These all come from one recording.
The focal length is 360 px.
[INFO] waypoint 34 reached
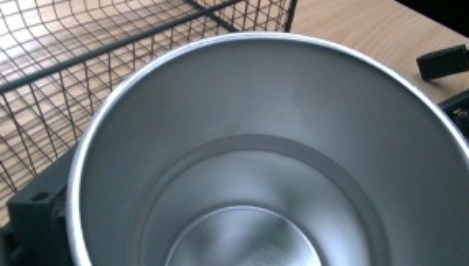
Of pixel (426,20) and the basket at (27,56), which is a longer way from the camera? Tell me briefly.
Pixel (426,20), by depth.
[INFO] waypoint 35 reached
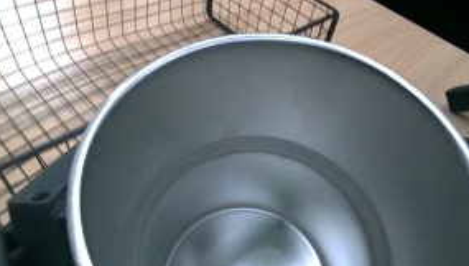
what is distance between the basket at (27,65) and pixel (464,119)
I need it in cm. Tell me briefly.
39.8 centimetres or so.
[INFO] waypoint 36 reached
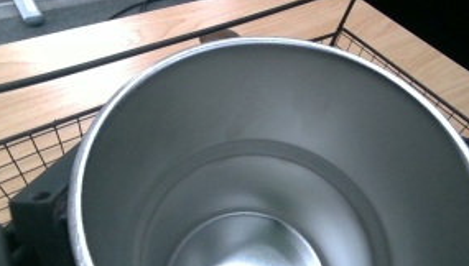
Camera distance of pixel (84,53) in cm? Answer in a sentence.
Its depth is about 37.9 centimetres.
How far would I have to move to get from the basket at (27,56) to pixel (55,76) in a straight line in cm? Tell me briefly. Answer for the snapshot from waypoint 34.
Best guess: 3.7 centimetres.
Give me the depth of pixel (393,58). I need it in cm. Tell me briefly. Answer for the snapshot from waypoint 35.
Roughly 38.1 centimetres from the viewpoint.
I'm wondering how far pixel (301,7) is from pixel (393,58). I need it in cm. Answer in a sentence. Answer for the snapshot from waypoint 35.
I get 12.3 centimetres.
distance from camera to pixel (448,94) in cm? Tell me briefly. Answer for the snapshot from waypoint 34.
Somewhere near 32.4 centimetres.
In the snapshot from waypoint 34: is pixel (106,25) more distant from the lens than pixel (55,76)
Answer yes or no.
yes
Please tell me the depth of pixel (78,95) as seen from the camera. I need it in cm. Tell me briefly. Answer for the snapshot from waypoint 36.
Estimated at 33.9 centimetres.
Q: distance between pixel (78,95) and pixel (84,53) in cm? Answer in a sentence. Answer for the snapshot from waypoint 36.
They're about 6.3 centimetres apart.
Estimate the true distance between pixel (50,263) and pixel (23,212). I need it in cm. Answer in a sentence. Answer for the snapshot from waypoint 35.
The distance is about 1.2 centimetres.
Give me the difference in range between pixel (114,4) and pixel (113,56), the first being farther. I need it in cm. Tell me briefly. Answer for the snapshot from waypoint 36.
168.6 centimetres behind.
